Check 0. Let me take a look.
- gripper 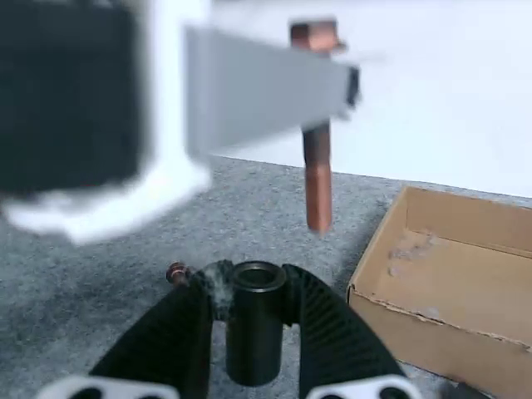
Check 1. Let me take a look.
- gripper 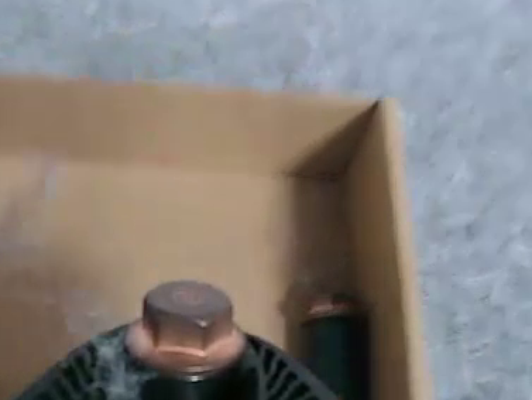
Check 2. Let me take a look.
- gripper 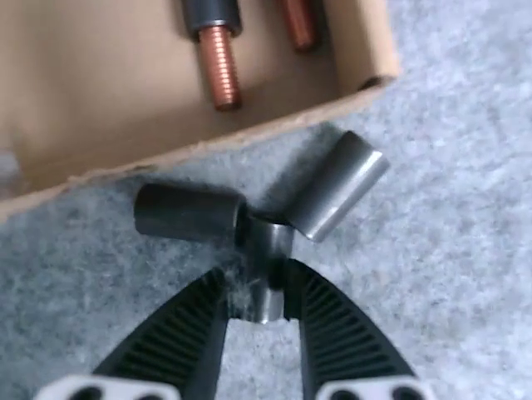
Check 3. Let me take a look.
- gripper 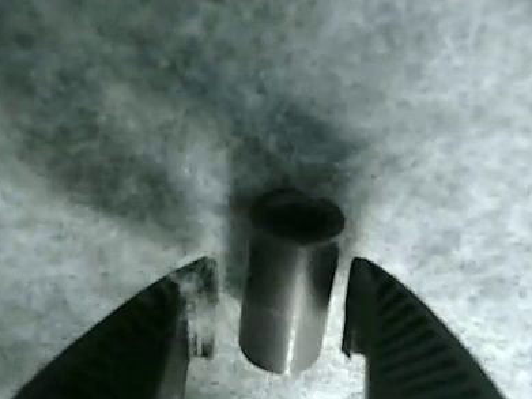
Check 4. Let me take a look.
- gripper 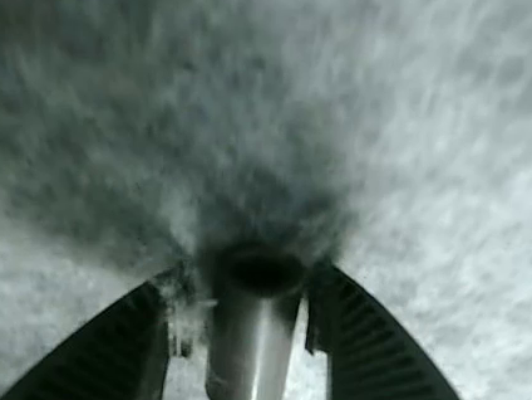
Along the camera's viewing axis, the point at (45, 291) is 12.2 centimeters out.
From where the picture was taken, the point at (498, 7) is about 9.3 centimeters away.
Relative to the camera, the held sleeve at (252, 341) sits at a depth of 11.1 centimeters.
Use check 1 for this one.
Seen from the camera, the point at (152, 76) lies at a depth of 27.2 centimeters.
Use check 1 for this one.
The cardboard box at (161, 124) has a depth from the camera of 22.4 centimeters.
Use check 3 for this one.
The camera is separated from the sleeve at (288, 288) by 10.9 centimeters.
